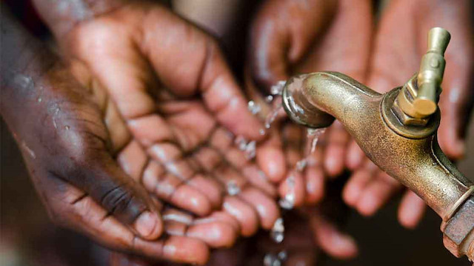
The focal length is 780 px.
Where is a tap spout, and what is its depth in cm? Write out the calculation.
Location: (382, 135)
Endpoints: (296, 76), (472, 199)
Size in the image = √((472 − 296)² + (199 − 76)²) = 215 px
True size ≈ 10.9 cm
Distance = focal length × true size / size in the image = 780 × 10.9 / 215 = 39.5 cm
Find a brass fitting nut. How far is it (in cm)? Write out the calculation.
Location: (406, 117)
Endpoints: (392, 107), (425, 125)
Size in the image = √((425 − 392)² + (125 − 107)²) = 38 px
True size ≈ 1.8 cm
Distance = focal length × true size / size in the image = 780 × 1.8 / 38 = 36.9 cm
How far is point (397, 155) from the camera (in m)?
0.389
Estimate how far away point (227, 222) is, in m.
0.513
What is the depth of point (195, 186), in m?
0.534
